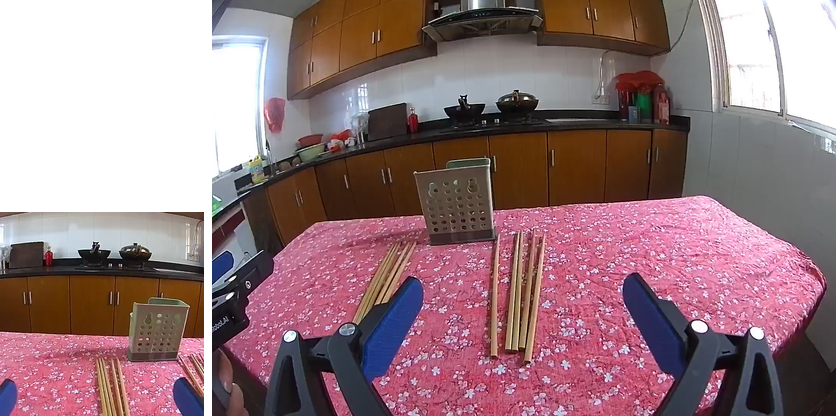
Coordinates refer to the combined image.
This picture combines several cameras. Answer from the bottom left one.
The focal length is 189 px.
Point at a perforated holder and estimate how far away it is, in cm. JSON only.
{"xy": [155, 330], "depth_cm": 41.1}
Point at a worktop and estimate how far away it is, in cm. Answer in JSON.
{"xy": [42, 373], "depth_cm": 37.9}
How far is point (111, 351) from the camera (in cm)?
48.4
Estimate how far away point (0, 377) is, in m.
0.350
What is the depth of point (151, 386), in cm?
34.5
